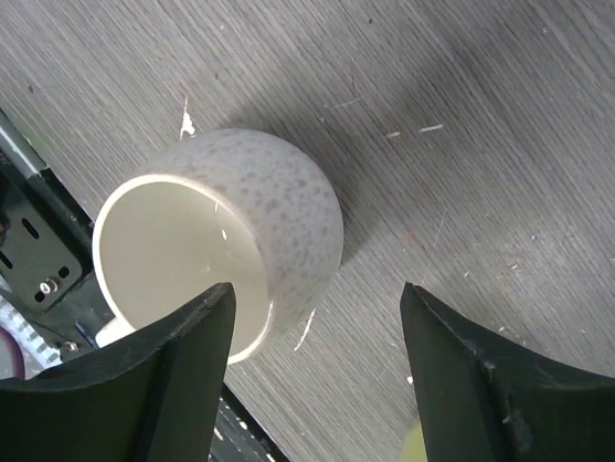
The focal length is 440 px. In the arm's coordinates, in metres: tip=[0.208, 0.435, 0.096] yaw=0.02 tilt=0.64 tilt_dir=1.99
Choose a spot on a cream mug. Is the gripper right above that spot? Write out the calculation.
Cream mug: at (279, 200)
Going straight down, the gripper lands at: (363, 232)
Error right in the image ≈ -0.017 m
Error up in the image ≈ 0.028 m
Image right, in the arm's axes = (cos(yaw), sin(yaw)) = (cos(0.02), sin(0.02)) = (1.000, 0.020)
Image up, in the arm's axes = (-sin(yaw), cos(yaw)) = (-0.020, 1.000)
Move = error right · image right + error up · image up = -0.017 · (1.000, 0.020) + 0.028 · (-0.020, 1.000) = (-0.018, 0.028) m
Target = tip + move = (0.208, 0.435) + (-0.018, 0.028) = (0.190, 0.463) m
Distance to move = √((-0.018)² + 0.028²) = 0.033 m
Lined up (within 0.02 m)? 0.033 ≥ 0.02, so no
